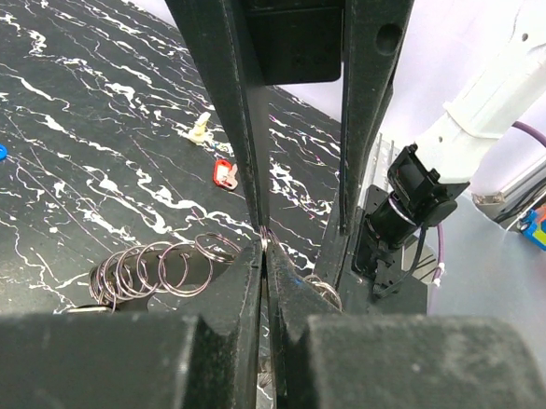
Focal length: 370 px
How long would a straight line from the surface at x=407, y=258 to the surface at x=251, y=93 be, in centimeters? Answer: About 45.9 centimetres.
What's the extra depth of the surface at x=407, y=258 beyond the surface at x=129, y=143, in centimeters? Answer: About 7.7 centimetres.
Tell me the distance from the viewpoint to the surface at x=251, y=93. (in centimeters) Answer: About 14.2 centimetres.
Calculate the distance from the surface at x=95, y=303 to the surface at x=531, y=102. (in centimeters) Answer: About 45.2 centimetres.
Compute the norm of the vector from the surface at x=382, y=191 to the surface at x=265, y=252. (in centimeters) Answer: About 51.4 centimetres.
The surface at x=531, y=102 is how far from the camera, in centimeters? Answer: About 35.8 centimetres.
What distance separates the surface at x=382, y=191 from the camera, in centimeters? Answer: About 61.4 centimetres.
